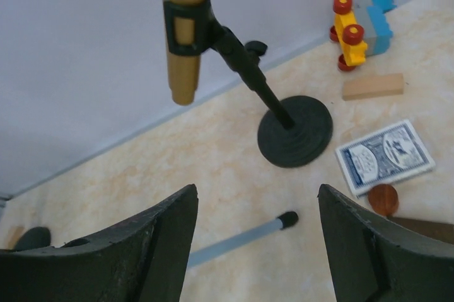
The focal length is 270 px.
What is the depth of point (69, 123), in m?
0.559
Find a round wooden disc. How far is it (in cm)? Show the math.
Location: (383, 199)
Endpoints: (378, 185), (389, 216)
Size in the image = √((389 − 378)² + (216 − 185)²) = 33 px
Real size ≈ 3.3 cm
Depth = focal length × real size ÷ size in the image = 270 × 3.3 ÷ 33 = 27.0 cm
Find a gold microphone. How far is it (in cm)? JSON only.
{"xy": [184, 77], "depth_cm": 26.3}
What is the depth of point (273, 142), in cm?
38.6
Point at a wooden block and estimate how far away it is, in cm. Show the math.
Location: (372, 86)
Endpoints: (342, 90), (404, 82)
Size in the image = √((404 − 342)² + (90 − 82)²) = 63 px
Real size ≈ 7.7 cm
Depth = focal length × real size ÷ size in the image = 270 × 7.7 ÷ 63 = 33.0 cm
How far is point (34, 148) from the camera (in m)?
0.604
